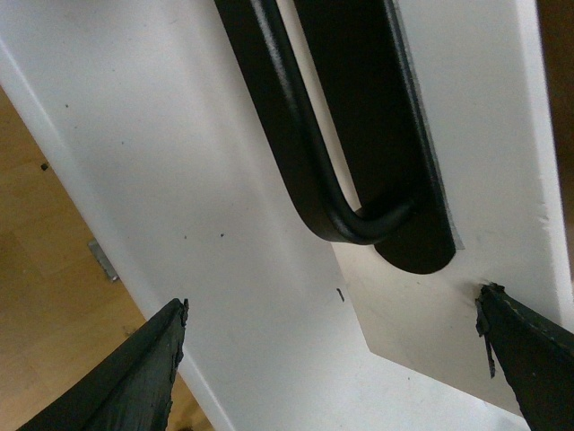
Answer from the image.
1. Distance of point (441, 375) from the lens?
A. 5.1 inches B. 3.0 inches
A. 5.1 inches
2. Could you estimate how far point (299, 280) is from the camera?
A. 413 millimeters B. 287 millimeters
B. 287 millimeters
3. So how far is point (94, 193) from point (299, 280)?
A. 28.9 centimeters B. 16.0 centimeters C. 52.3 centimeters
B. 16.0 centimeters
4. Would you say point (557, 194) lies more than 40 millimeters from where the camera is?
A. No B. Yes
B. Yes
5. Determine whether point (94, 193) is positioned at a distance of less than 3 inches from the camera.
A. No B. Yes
A. No
